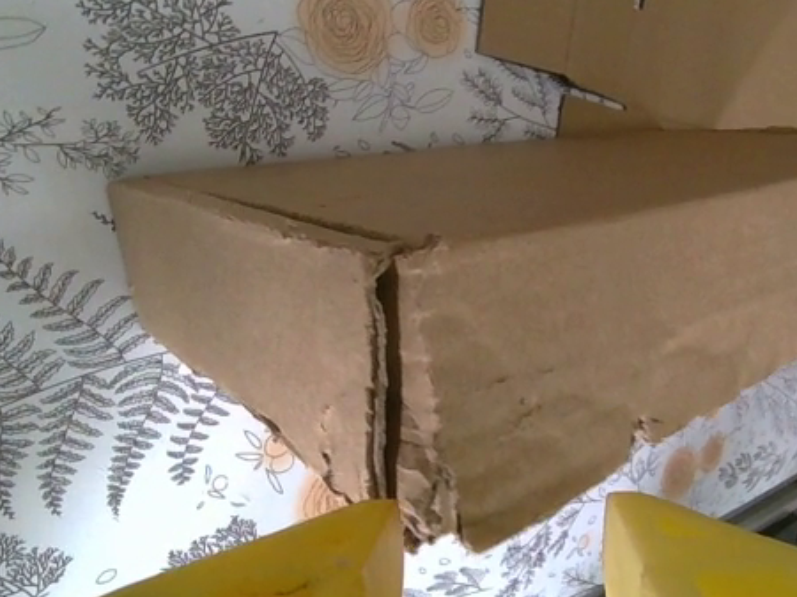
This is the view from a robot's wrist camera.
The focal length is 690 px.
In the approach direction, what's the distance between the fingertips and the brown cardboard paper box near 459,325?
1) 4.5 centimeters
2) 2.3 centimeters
2
